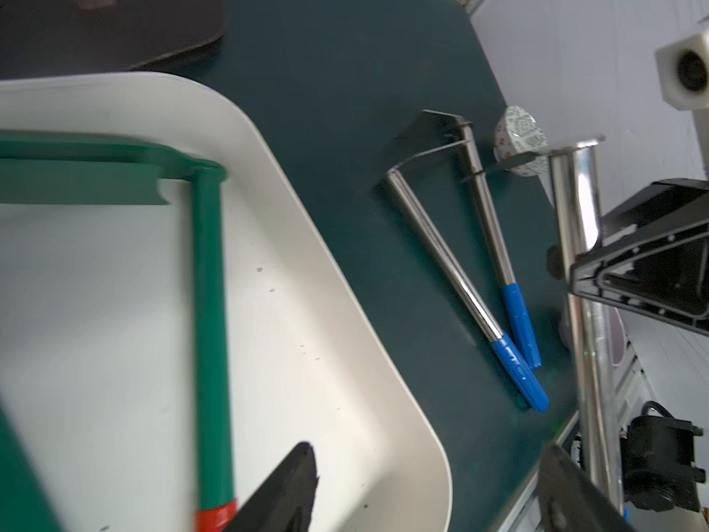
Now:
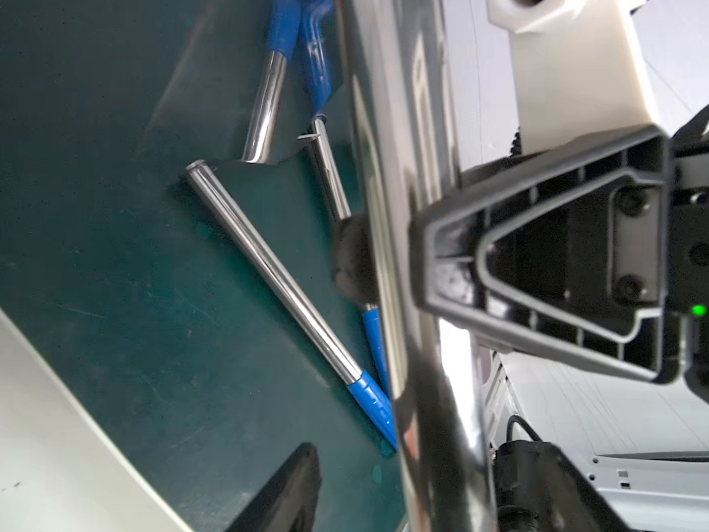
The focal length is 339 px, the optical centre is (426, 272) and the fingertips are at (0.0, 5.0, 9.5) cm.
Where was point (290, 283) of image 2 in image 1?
[451, 259]
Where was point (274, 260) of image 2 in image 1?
[440, 240]
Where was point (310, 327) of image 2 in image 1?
[465, 294]
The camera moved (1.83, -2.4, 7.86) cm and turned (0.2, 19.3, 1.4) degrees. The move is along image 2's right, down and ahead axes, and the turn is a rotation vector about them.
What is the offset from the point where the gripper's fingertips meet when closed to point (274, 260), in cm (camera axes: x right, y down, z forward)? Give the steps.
Same point in image 1: (440, 240)
Lens distortion: small
Without the rotation = (440, 240) rotated by (-0.2, -19.3, -1.4) degrees = (322, 241)
Shift in x = 322 - 274 = 48 px
Pixels from centre = 322 - 426 = -104 px
Depth = (focal length * move right - pixels from centre * move ahead) / shift = (339 * 1.83 - (-104) * 7.86) / 48 = (620.37 - (-817.44)) / 48 = 1437.81 / 48 = 30.0 cm
Right of the camera = (x - centre x) * depth / focal length = (274 - 426) * 30.0 / 339 = -13.5 cm
Down from the camera = (y - centre y) * depth / focal length = (260 - 272) * 30.0 / 339 = -1.1 cm
Offset = (right, down, depth) - fingertips = (-13.5, -1.1, 30.0) - (0.0, 5.0, 9.5) = (-13.5, -6.1, 20.5) cm
If I closed now, would that point be between the fingertips? no
